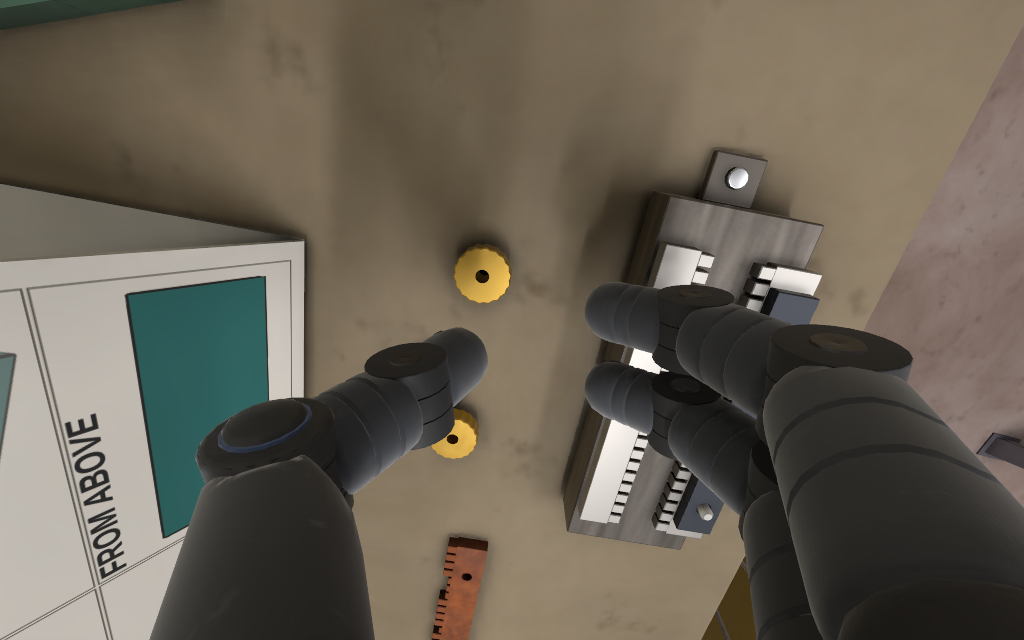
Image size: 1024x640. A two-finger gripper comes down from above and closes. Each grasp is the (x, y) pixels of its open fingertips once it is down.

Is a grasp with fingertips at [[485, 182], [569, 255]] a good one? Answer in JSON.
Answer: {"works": false, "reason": "misses"}

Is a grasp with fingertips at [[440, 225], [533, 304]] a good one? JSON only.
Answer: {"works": true}

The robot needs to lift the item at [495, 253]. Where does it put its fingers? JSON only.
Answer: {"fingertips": [[437, 252], [530, 286]]}

